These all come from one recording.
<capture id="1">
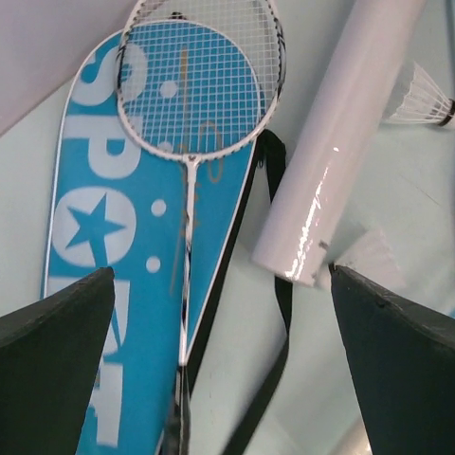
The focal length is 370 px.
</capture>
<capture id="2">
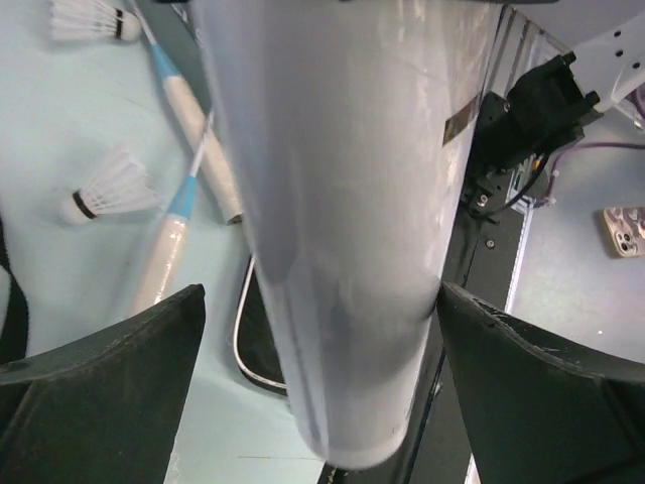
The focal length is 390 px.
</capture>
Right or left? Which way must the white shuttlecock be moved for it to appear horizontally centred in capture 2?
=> right
